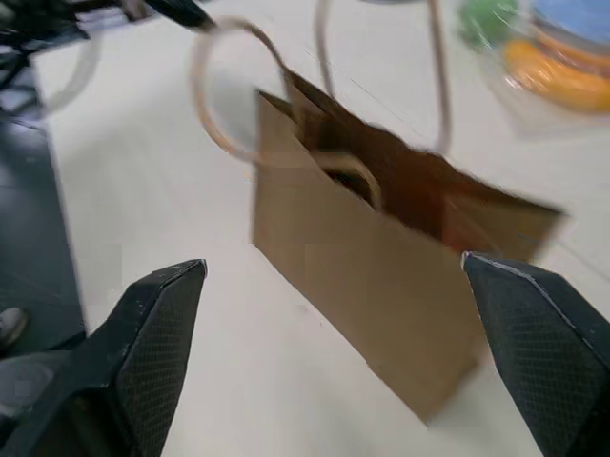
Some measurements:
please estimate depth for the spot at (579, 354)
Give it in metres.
It's about 0.061 m away.
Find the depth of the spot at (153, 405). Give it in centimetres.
I'd say 6.8 cm.
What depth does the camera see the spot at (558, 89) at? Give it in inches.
I'd estimate 17.1 in.
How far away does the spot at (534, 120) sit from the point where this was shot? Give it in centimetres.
Roughly 42.7 cm.
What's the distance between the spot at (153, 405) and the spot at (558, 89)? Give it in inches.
Somewhere around 20.8 in.
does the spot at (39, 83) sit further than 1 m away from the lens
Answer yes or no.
no
